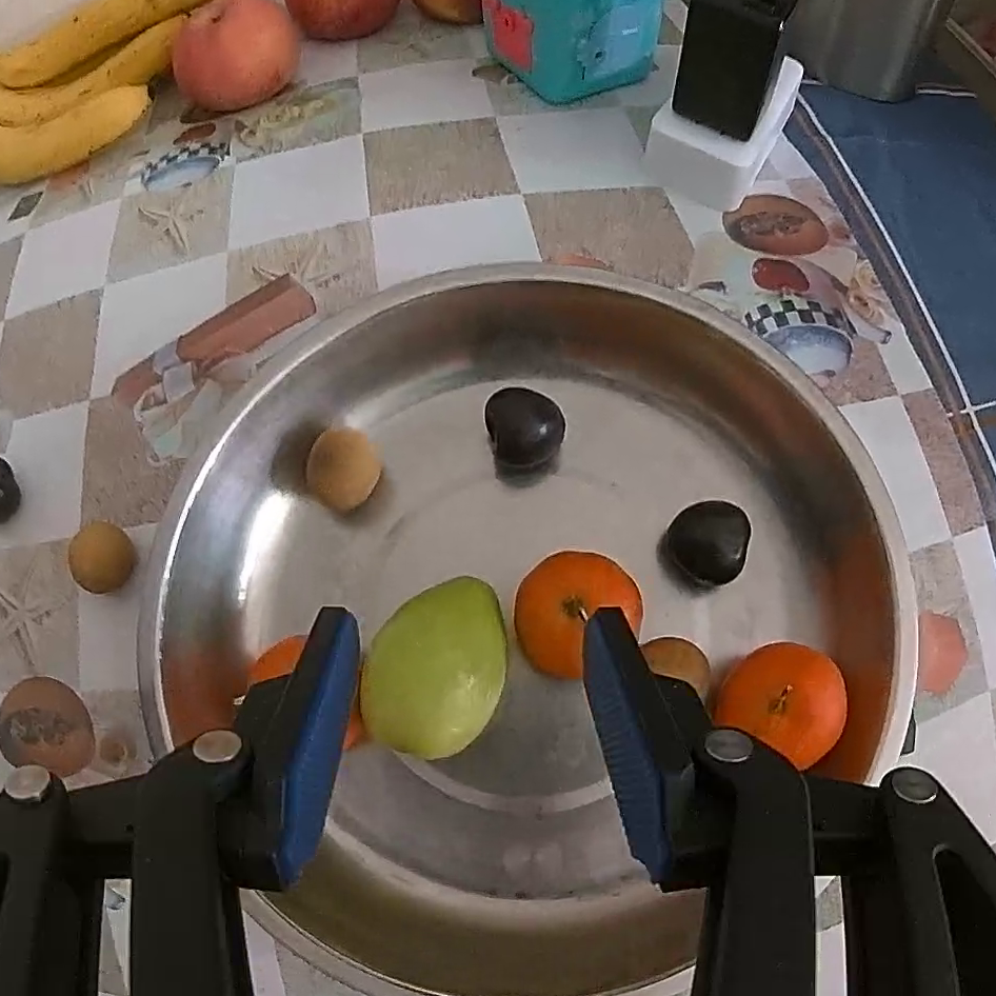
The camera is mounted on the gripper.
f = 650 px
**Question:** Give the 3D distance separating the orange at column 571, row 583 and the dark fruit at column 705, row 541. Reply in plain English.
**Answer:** The actual distance between the orange at column 571, row 583 and the dark fruit at column 705, row 541 is close to 4.8 centimeters.

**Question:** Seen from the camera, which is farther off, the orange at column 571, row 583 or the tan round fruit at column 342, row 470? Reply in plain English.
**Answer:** Of the pair the orange at column 571, row 583 and the tan round fruit at column 342, row 470, the one farther out is the tan round fruit.

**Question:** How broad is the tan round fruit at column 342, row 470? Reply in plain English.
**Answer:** From the image, the width of the tan round fruit at column 342, row 470 is estimated at 2.4 centimeters.

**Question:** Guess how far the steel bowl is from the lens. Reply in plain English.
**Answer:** The scene depth at the steel bowl is 16.8 centimeters.

